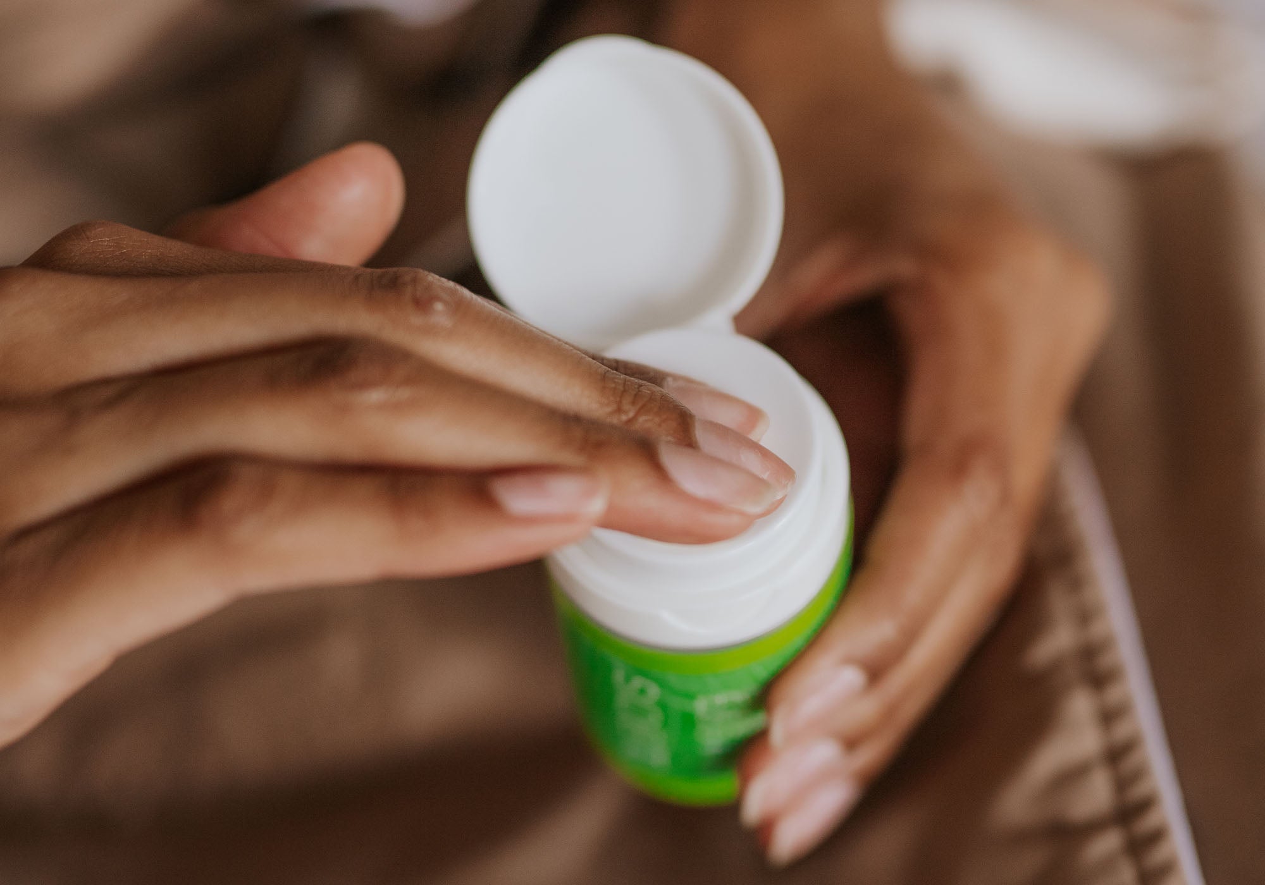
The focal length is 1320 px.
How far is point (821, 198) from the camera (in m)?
0.247
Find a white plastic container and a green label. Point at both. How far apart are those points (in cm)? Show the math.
White plastic container: at (664, 289), depth ≈ 19.4 cm
Green label: at (683, 696), depth ≈ 18.0 cm
Difference in the image plane ≈ 5.7 cm
Depth difference = 19.4 - 18.0 = 1.4 cm
Straight-line distance = sqrt(difference in the image plane^2 + depth difference^2) = sqrt(5.7^2 + 1.4^2) = 5.9 cm
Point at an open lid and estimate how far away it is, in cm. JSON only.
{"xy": [623, 193], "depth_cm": 19.7}
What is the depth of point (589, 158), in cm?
19.8
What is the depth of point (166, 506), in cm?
15.0
